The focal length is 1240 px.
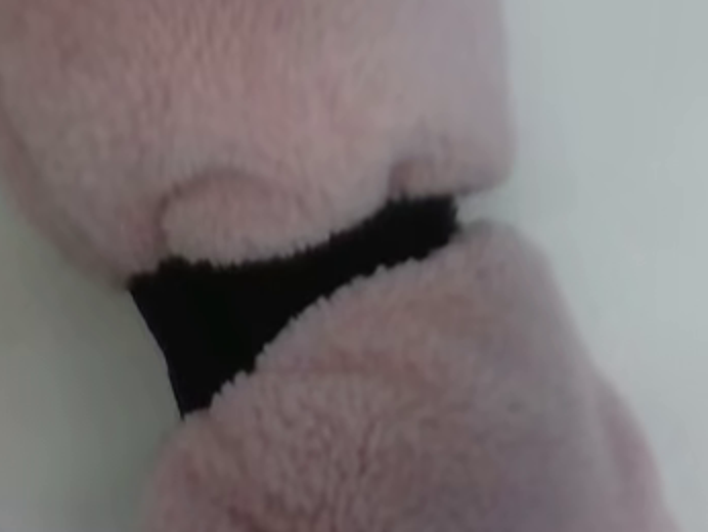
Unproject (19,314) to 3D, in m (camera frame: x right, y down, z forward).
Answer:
(-0.065, 0.009, 0.247)

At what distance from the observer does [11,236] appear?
9.76 inches

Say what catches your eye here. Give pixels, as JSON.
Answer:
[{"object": "towel", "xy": [242, 50]}]

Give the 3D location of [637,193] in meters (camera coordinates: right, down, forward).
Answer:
(0.055, -0.014, 0.239)

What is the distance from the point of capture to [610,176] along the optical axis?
239mm

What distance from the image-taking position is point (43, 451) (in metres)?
0.246

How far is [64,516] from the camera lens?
0.245m

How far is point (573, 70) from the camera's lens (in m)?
0.241

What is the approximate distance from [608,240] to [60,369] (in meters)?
0.109

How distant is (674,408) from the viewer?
23.7 centimetres

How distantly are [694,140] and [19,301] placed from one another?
13.5 centimetres

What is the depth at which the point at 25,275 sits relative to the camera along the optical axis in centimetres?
24.8

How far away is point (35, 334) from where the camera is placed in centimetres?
24.7

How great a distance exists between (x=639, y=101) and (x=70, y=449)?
129mm
